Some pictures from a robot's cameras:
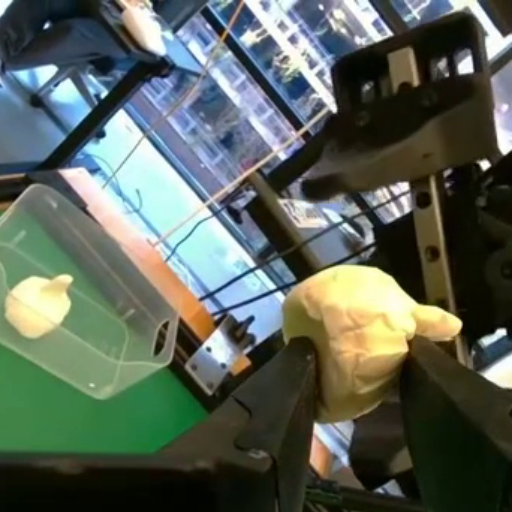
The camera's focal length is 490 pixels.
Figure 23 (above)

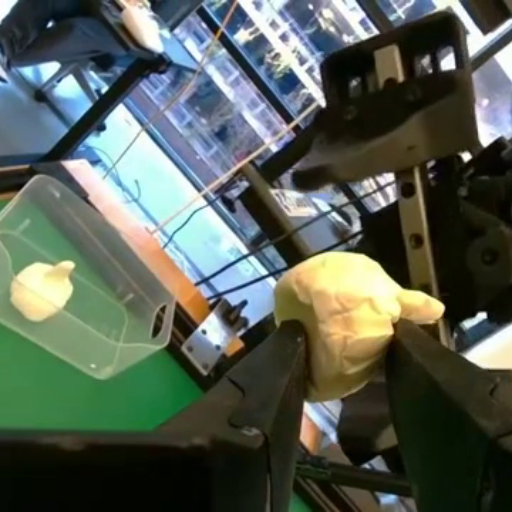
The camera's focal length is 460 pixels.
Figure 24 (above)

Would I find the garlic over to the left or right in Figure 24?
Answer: left
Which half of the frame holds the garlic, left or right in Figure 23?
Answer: left
